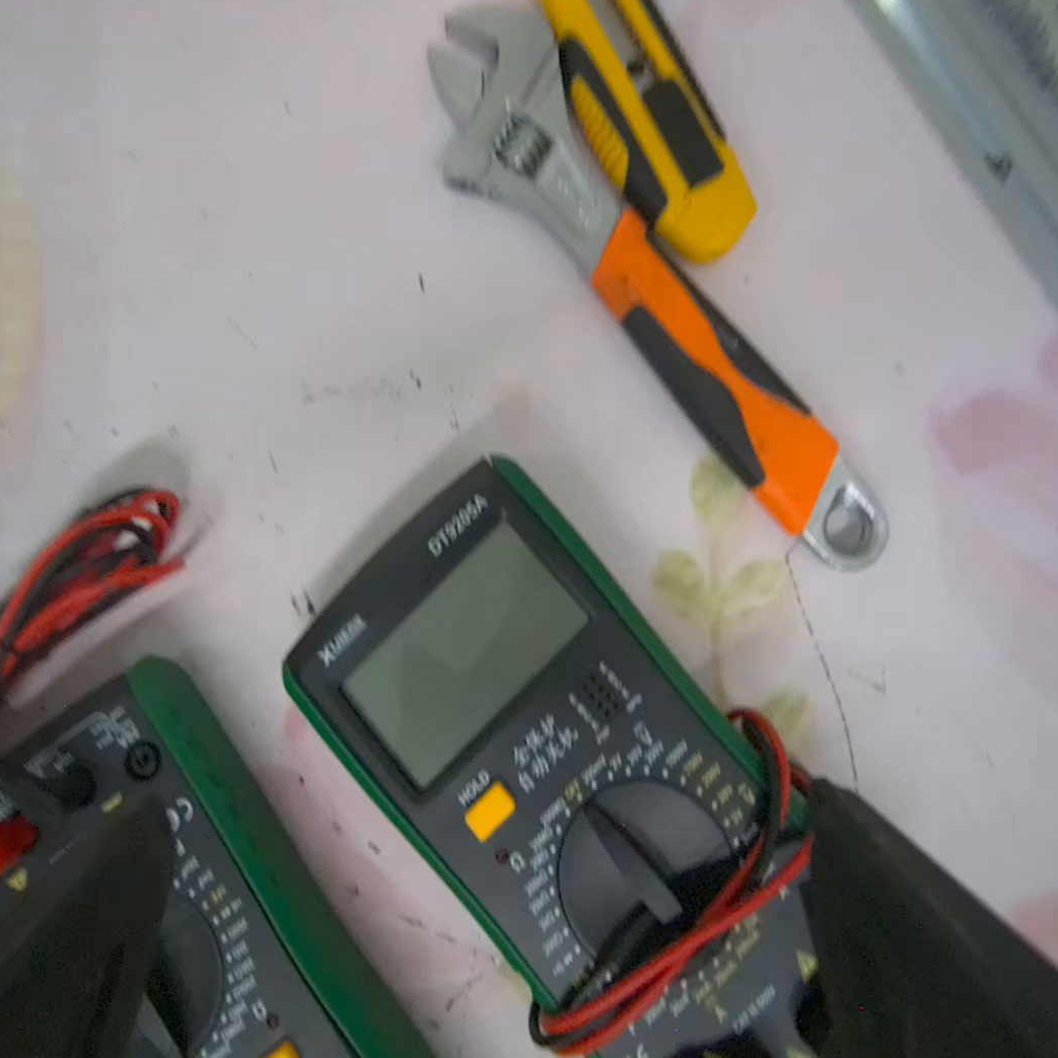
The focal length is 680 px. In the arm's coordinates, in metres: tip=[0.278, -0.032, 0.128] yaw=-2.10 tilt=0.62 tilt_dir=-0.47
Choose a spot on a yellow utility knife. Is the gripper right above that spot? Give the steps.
Yellow utility knife: at (628, 59)
Where the gripper would land: (494, 696)
Error right in the picture ≈ 0.041 m
Error up in the picture ≈ 0.177 m
Picture right, in the arm's axes = (cos(yaw), sin(yaw)) = (cos(-2.10), sin(-2.10)) = (-0.505, -0.863)
Picture up, in the arm's axes = (-sin(yaw), cos(yaw)) = (0.863, -0.505)
Move = error right · picture right + error up · picture up = 0.041 · (-0.505, -0.863) + 0.177 · (0.863, -0.505) = (0.132, -0.125) m
Target = tip + move = (0.278, -0.032) + (0.132, -0.125) = (0.410, -0.157) m
Length of the move = √(0.132² + (-0.125)²) = 0.182 m
Lined up (within 0.02 m)? 0.182 ≥ 0.02, so no
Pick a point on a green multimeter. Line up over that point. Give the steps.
Green multimeter: at (462, 660)
Where the gripper would land: (494, 696)
Error right in the picture ≈ -0.009 m
Error up in the picture ≈ 0.009 m
Picture right, in the arm's axes = (cos(yaw), sin(yaw)) = (cos(-2.10), sin(-2.10)) = (-0.505, -0.863)
Picture up, in the arm's axes = (-sin(yaw), cos(yaw)) = (0.863, -0.505)
Move = error right · picture right + error up · picture up = -0.009 · (-0.505, -0.863) + 0.009 · (0.863, -0.505) = (0.012, 0.003) m
Target = tip + move = (0.278, -0.032) + (0.012, 0.003) = (0.290, -0.029) m
Length of the move = √(0.012² + 0.003²) = 0.012 m
Lined up before the move (within 0.02 m)? 0.012 < 0.02, so yes
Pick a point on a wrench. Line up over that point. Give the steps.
Wrench: at (671, 292)
Where the gripper would land: (494, 696)
Error right in the picture ≈ 0.053 m
Error up in the picture ≈ 0.107 m
Picture right, in the arm's axes = (cos(yaw), sin(yaw)) = (cos(-2.10), sin(-2.10)) = (-0.505, -0.863)
Picture up, in the arm's axes = (-sin(yaw), cos(yaw)) = (0.863, -0.505)
Move = error right · picture right + error up · picture up = 0.053 · (-0.505, -0.863) + 0.107 · (0.863, -0.505) = (0.066, -0.100) m
Target = tip + move = (0.278, -0.032) + (0.066, -0.100) = (0.344, -0.132) m
Length of the move = √(0.066² + (-0.100)²) = 0.120 m
Lined up before the move (within 0.02 m)? 0.120 ≥ 0.02, so no
